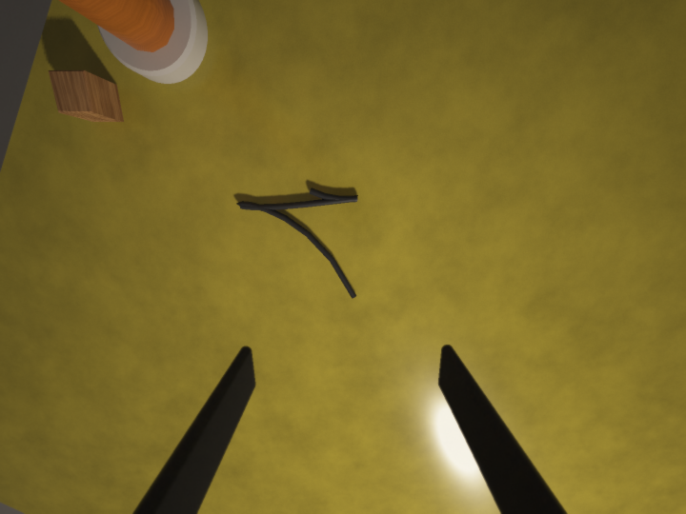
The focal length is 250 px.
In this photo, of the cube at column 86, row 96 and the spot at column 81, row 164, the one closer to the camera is the cube at column 86, row 96.
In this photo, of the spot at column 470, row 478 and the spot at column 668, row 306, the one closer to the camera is the spot at column 668, row 306.
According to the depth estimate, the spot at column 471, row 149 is 25.1 centimetres from the camera.
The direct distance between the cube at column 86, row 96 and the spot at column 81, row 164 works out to 8.3 centimetres.
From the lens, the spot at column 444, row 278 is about 28.6 centimetres away.
